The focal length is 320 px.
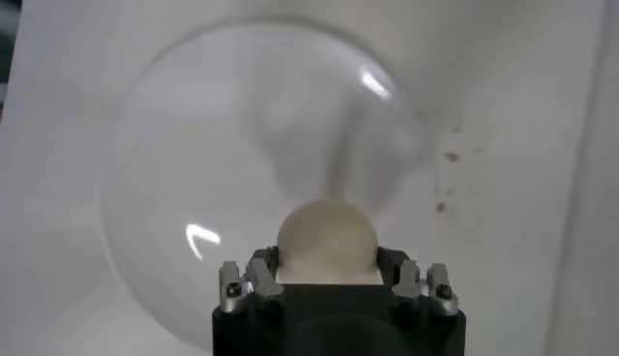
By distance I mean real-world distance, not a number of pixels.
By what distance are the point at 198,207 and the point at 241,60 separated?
5.91 inches

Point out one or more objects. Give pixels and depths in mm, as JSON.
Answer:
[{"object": "bun", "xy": [327, 239], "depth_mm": 225}, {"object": "white plate", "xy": [194, 173], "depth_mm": 313}]

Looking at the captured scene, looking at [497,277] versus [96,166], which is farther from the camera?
[497,277]

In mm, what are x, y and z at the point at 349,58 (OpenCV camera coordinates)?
(36, -121, 316)

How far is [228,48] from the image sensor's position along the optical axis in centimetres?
30.3

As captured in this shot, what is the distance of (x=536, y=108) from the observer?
35.4 centimetres

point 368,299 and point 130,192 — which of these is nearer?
point 368,299

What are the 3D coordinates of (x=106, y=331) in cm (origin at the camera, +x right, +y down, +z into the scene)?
(-20.4, 15.0, 31.0)

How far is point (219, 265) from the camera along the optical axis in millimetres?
318

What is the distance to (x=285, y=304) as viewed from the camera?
149mm

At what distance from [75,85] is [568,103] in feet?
1.71

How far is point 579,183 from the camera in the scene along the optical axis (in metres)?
0.36

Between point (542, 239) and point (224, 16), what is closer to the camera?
point (224, 16)

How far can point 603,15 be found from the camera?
357 millimetres

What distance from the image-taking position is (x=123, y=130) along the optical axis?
29.4cm

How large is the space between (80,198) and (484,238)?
0.42 meters

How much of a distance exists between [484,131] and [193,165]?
31.2 cm

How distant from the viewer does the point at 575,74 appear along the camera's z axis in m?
0.36
